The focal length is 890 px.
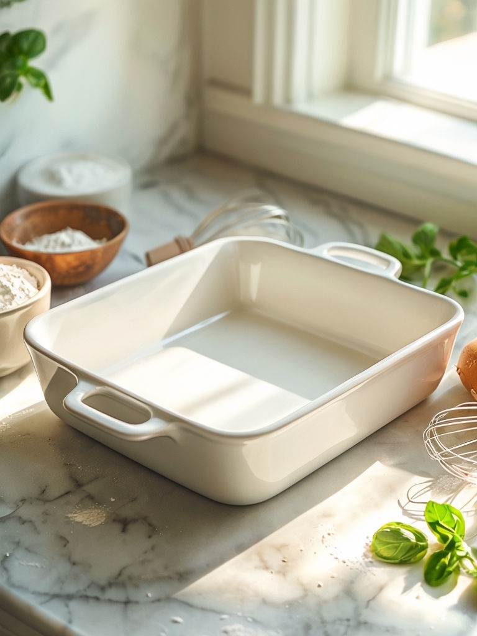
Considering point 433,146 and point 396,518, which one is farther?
point 433,146

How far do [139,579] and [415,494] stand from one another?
0.20 meters

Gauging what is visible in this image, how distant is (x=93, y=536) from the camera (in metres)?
0.57

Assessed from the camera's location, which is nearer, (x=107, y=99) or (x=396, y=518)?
(x=396, y=518)

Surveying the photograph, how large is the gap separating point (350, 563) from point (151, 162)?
74cm

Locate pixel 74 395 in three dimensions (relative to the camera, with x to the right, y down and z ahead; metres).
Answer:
(-0.11, 0.05, 0.58)

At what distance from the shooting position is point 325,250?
0.78 meters

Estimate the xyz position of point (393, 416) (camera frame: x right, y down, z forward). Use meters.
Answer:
(0.12, 0.07, 0.66)

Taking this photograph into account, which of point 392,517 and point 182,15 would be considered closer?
point 392,517

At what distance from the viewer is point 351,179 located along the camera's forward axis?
108cm

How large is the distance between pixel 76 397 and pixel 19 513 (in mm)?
88

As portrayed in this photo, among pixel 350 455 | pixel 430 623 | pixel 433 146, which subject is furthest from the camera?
pixel 433 146

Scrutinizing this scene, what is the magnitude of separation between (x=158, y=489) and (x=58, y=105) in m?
0.58

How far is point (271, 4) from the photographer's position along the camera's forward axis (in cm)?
107

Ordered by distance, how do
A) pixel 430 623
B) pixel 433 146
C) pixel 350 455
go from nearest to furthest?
pixel 430 623, pixel 350 455, pixel 433 146

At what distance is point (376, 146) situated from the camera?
103cm

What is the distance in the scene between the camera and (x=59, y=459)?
25.1 inches

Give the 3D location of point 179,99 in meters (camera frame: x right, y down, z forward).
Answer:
(-0.08, -0.29, 1.17)

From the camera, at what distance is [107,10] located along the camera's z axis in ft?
3.39

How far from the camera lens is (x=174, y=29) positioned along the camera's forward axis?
1.12 meters

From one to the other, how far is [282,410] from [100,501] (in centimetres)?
15

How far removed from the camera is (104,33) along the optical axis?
3.41 ft

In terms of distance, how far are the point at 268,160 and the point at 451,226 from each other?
277mm
